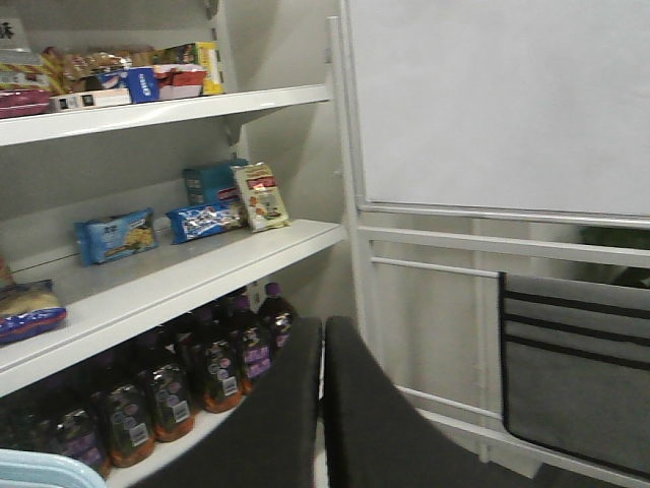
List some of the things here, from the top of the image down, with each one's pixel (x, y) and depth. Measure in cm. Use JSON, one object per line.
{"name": "red package", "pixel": [23, 102], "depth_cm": 70.7}
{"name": "white board", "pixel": [517, 105], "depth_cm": 70.0}
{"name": "teal box", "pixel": [214, 183], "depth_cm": 117.6}
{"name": "beige snack bag", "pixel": [256, 184], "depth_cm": 113.4}
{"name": "blue snack bag", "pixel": [205, 220], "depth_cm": 112.3}
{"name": "blue snack bag", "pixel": [103, 240], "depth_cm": 100.2}
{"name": "dark plastic bottle", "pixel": [278, 315], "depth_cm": 105.2}
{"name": "dark plastic bottle", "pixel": [253, 339], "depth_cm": 101.4}
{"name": "gray towel", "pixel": [575, 356], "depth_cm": 74.9}
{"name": "dark plastic bottle", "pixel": [216, 361], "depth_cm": 97.8}
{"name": "dark plastic bottle", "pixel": [159, 373], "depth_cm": 90.7}
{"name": "dark plastic bottle", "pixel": [120, 403], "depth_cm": 85.9}
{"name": "dark plastic bottle", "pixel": [76, 435], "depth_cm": 81.0}

